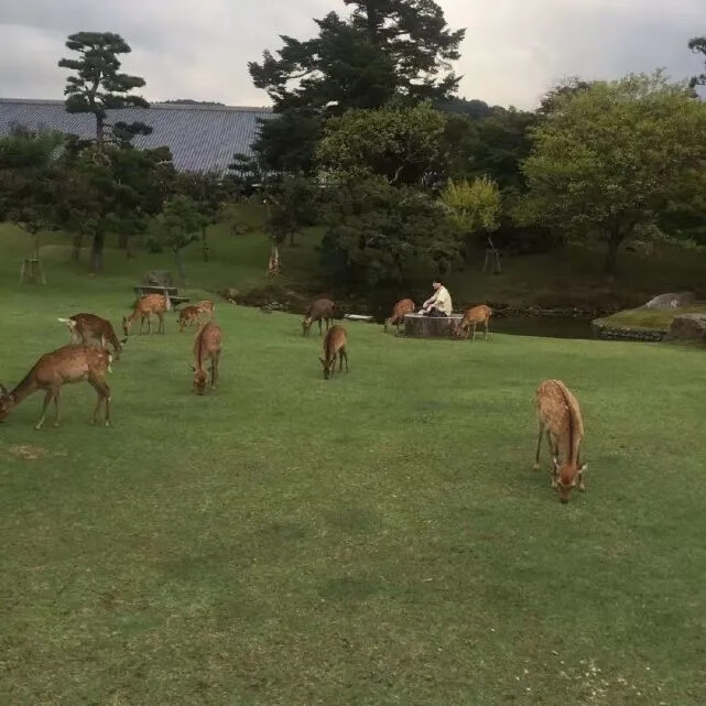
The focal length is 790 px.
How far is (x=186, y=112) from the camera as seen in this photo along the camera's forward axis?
50031 millimetres

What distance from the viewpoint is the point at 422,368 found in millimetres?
12914

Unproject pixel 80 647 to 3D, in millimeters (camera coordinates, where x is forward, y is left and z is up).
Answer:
(4359, 1505, -1627)

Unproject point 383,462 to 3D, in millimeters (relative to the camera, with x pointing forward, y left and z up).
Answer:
(7730, -302, -1069)

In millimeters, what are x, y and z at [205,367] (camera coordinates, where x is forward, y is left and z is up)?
(11977, 2243, -218)

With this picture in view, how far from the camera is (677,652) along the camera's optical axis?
176 inches

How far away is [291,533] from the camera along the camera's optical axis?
5949 millimetres

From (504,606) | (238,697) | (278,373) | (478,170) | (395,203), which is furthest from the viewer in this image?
(478,170)

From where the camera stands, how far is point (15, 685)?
399 cm

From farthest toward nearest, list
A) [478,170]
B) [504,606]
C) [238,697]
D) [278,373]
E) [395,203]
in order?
1. [478,170]
2. [395,203]
3. [278,373]
4. [504,606]
5. [238,697]

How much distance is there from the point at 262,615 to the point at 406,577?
106 cm

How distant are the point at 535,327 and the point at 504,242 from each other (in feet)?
39.0

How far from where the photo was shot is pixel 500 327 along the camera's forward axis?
2678cm

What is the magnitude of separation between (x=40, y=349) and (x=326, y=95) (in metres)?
25.0

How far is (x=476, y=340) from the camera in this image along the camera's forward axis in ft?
56.9

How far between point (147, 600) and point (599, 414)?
6.66 m

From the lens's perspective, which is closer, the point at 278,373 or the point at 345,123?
the point at 278,373

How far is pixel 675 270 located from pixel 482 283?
9278 millimetres

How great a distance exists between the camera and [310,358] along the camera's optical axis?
540 inches

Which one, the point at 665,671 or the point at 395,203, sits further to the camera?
the point at 395,203

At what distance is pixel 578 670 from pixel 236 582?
2188 mm

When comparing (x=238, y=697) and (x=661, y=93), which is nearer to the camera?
(x=238, y=697)

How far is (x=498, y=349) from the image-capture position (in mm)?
15609
